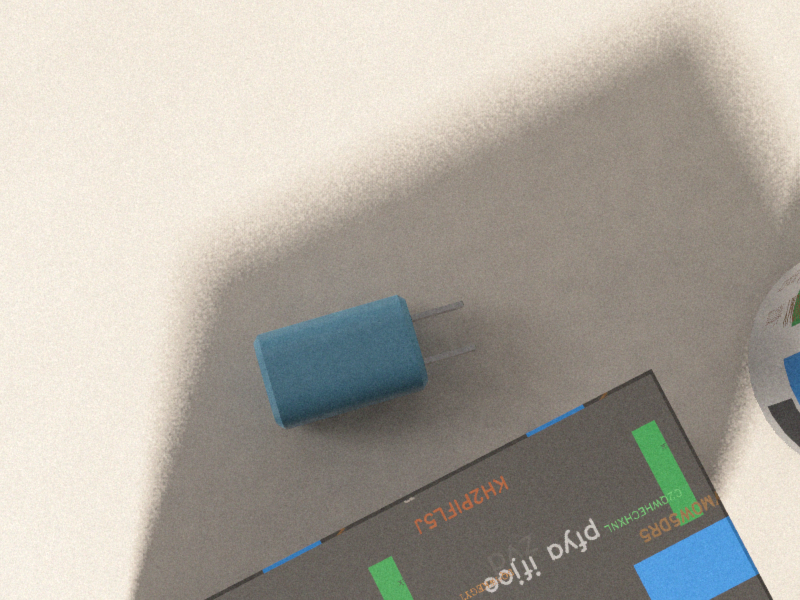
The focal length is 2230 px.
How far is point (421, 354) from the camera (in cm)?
61.4
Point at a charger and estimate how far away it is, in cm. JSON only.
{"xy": [345, 360], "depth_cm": 61.2}
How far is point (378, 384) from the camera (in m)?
0.61
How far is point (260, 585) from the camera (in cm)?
42.1
